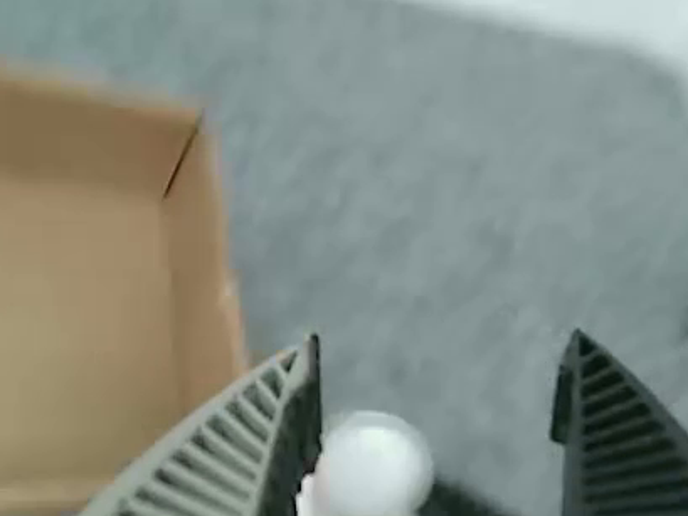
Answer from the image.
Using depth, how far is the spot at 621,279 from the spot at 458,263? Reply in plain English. About 13.8 cm apart.
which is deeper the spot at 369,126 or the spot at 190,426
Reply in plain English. It would be the spot at 369,126.
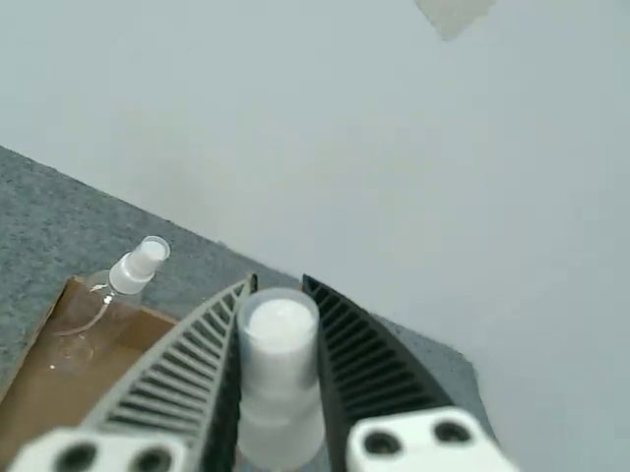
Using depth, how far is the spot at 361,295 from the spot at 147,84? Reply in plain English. About 41.6 cm apart.
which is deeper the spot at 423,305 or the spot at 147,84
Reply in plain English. It would be the spot at 423,305.
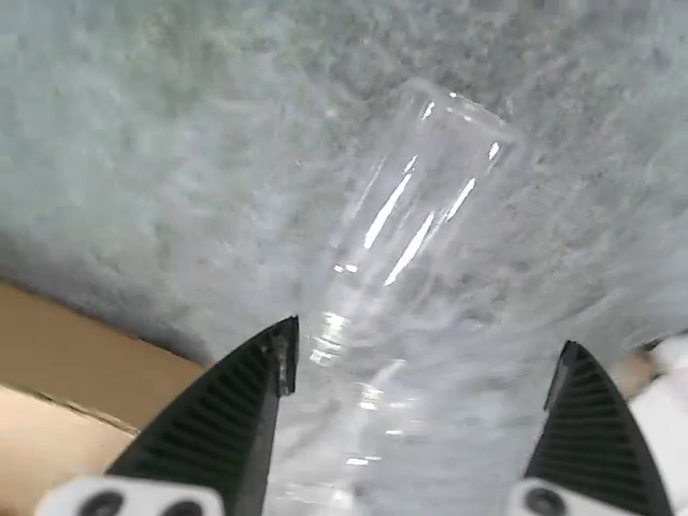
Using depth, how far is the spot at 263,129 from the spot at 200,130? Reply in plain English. About 2.4 cm apart.
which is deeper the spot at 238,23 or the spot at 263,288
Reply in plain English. It would be the spot at 263,288.
